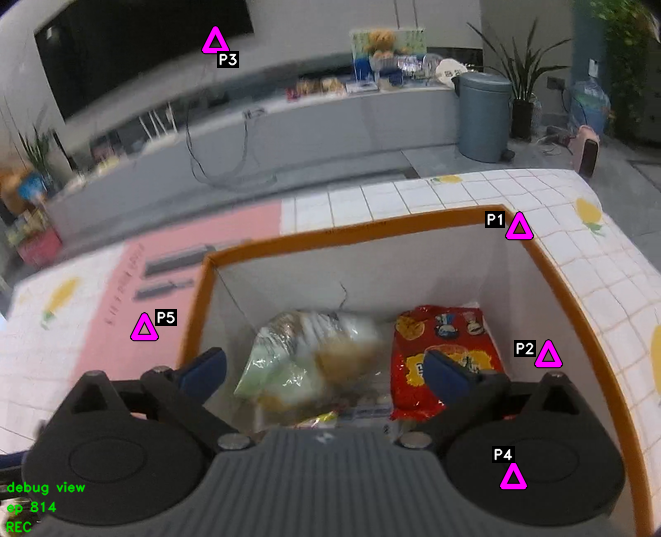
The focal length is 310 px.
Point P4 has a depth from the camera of 42 millimetres.
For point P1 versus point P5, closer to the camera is point P1.
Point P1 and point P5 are 372 millimetres apart.
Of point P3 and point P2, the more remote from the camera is point P3.
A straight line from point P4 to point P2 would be 149 millimetres long.
